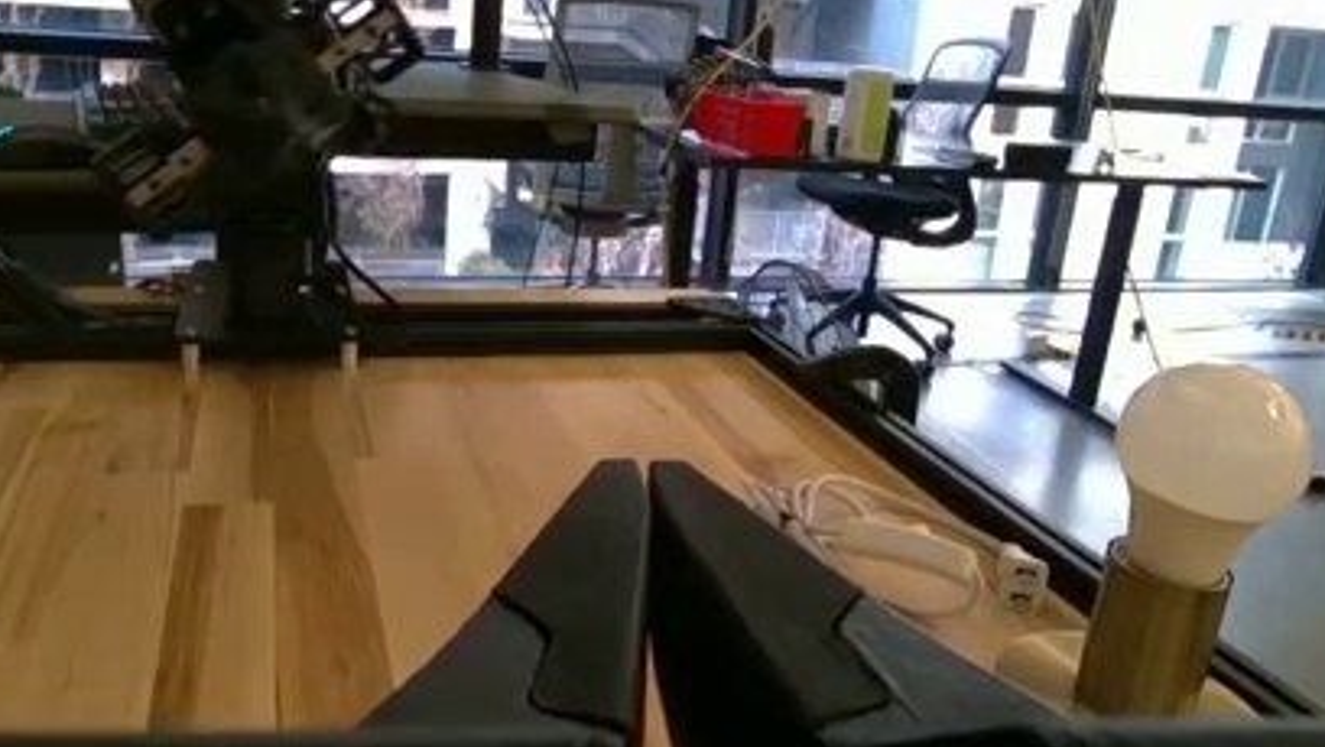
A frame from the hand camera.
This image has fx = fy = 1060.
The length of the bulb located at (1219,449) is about 7.6cm.
